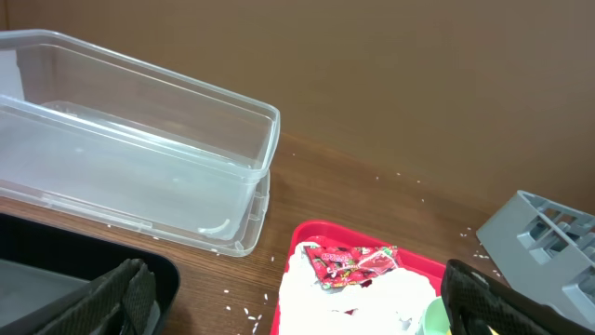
<question>How far away along the pointing direction is the red wrapper from the gripper fingertips?</question>
<answer>18.1 cm.</answer>
<question>How far away along the pointing direction is the red tray at (321, 232) from the gripper fingertips?</question>
<answer>23.5 cm.</answer>
<question>How far away along the pointing direction is the black tray at (54, 259) from the gripper fingertips?</question>
<answer>10.4 cm.</answer>
<question>how much do we shift the wrist sideways to center the fingers on the red tray at (321, 232)</question>
<answer>Right by 3.0 cm.</answer>
<question>State whether the red wrapper appears left or right of the gripper.</question>
<answer>Right.</answer>
<question>With respect to the gripper, is the black tray at (54, 259) located on the left or on the right?</question>
<answer>Left.</answer>
